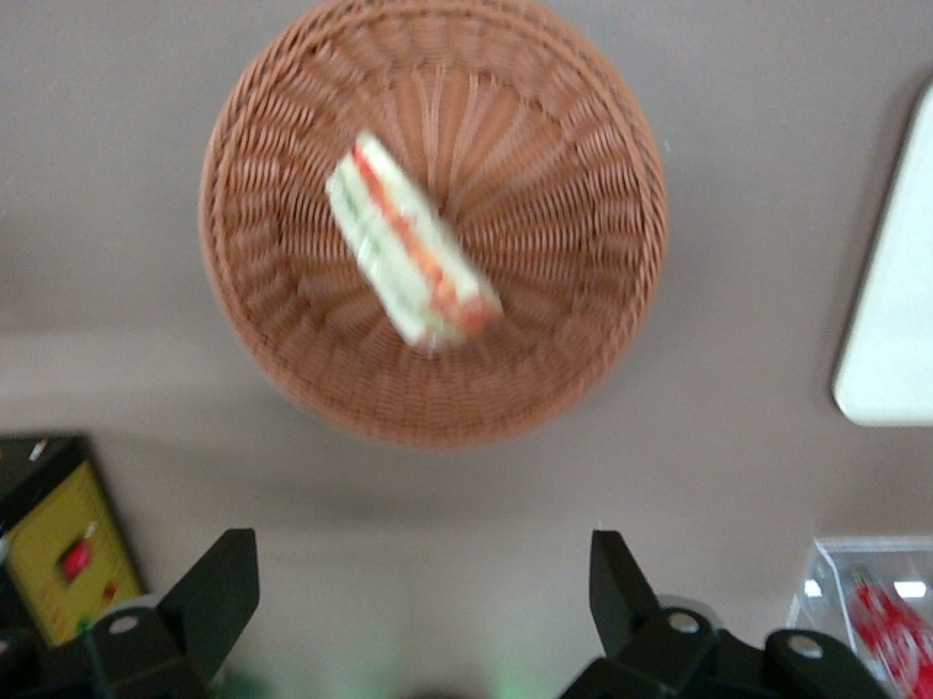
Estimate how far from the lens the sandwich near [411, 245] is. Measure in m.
I'd say 0.308 meters.
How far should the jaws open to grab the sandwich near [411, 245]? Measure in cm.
Approximately 5.5 centimeters.
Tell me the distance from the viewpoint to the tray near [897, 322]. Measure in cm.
42.6 centimeters from the camera.
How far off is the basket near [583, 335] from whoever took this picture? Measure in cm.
Approximately 40.1 centimeters.
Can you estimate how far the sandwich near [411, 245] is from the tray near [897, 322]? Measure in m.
0.377 meters or so.
